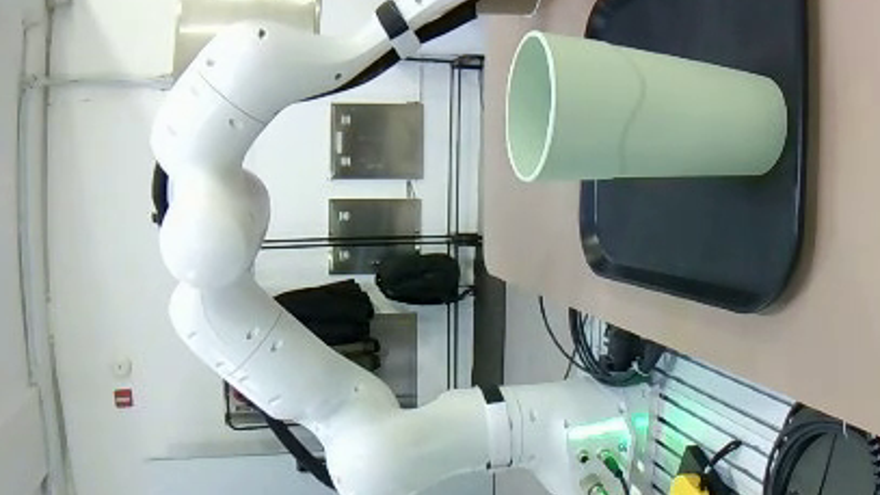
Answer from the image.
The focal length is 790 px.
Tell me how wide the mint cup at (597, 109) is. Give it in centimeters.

7.3 cm

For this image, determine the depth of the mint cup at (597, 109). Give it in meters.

0.404 m

